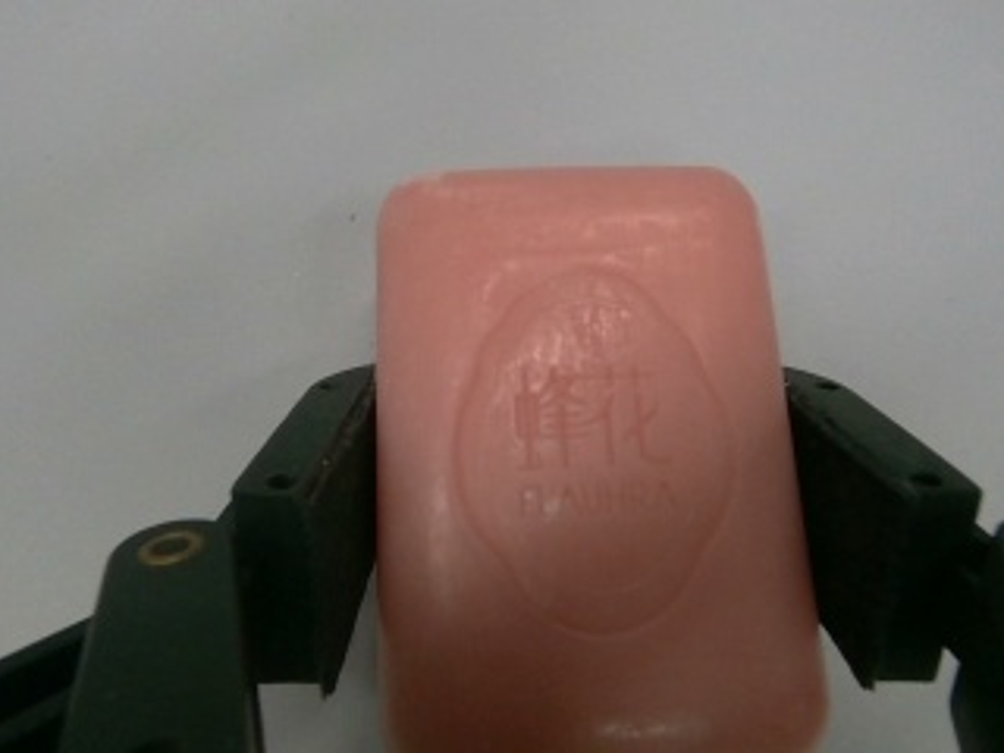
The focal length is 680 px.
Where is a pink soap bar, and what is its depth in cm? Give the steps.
Location: (597, 588)
Edges: (381, 461), (792, 461)
Size in the image = 792 - 381 = 411 px
Actual size ≈ 4.8 cm
Depth = focal length * actual size / size in the image = 680 * 4.8 / 411 = 7.9 cm
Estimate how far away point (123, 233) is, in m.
0.116
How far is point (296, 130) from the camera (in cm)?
12.1
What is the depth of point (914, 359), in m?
0.114
